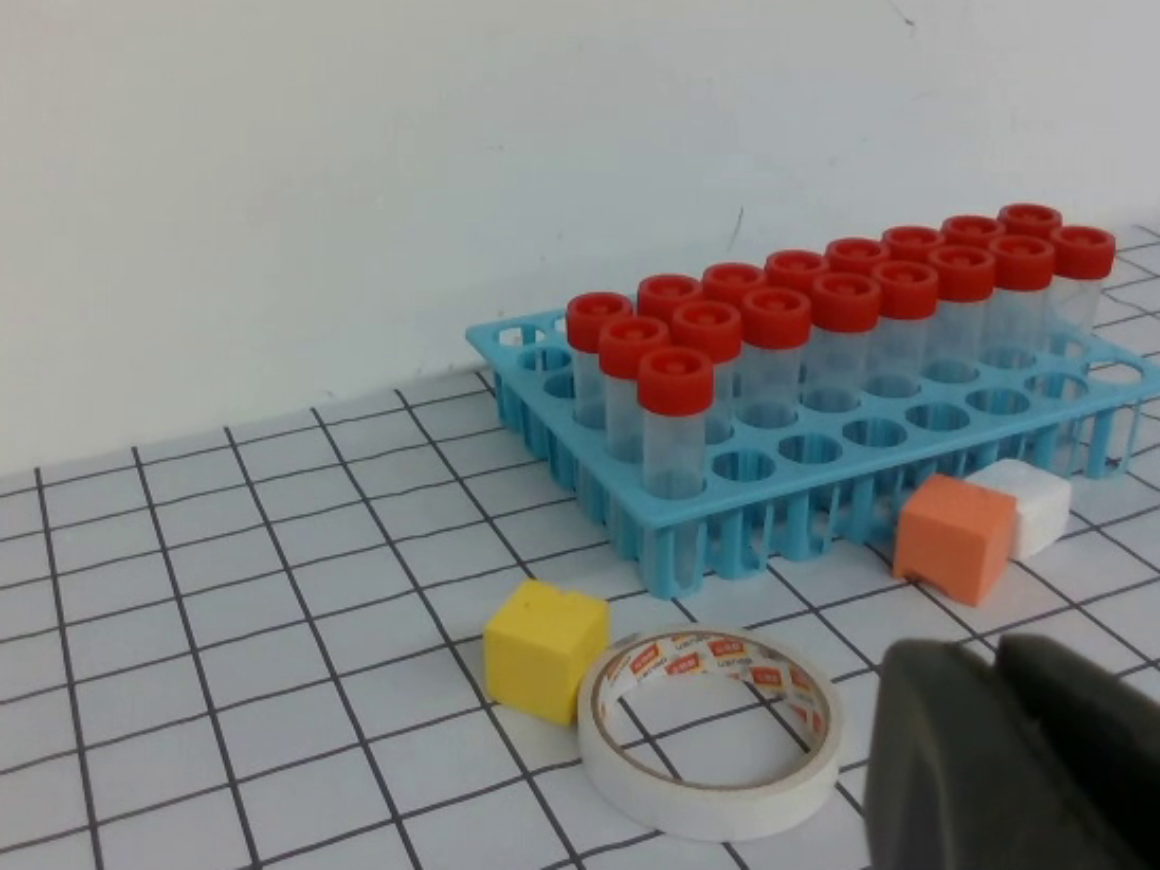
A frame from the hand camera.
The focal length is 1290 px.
Operator: Find the distance between the cap at x=674, y=371 and the camera.
Robot: ~50.6 cm.
Operator: The yellow cube: how wide?
Robot: ~4.0 cm.
Operator: How long would a straight line from the cap at x=674, y=371 to the yellow cube at x=540, y=644 be?
Robot: ~12.2 cm.
